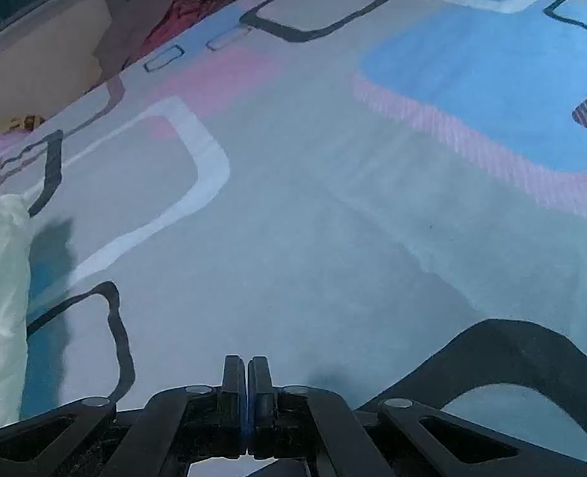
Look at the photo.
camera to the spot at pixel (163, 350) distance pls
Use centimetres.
23.8 cm
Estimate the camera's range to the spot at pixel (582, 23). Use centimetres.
34.9 cm
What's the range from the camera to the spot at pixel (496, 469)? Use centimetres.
6.2 cm
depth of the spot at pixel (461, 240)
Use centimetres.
22.9 cm
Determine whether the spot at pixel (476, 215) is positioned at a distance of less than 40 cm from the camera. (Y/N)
Y
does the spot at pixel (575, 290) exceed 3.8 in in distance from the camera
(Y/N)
Y
